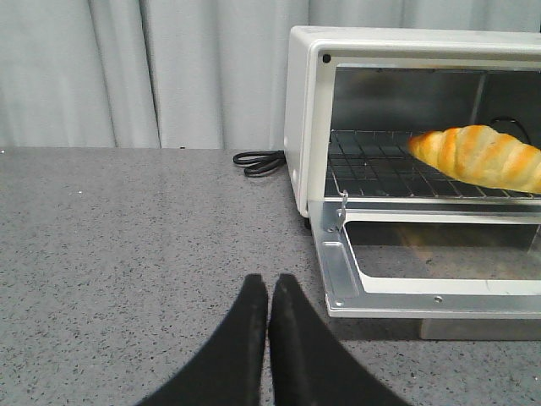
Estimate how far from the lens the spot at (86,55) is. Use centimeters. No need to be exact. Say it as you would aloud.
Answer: Sixty-three centimetres
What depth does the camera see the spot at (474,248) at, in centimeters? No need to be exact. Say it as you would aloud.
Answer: Forty-four centimetres
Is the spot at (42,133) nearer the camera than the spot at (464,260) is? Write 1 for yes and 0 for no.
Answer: 0
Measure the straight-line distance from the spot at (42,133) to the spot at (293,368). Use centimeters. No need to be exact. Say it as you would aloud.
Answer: Seventy-three centimetres
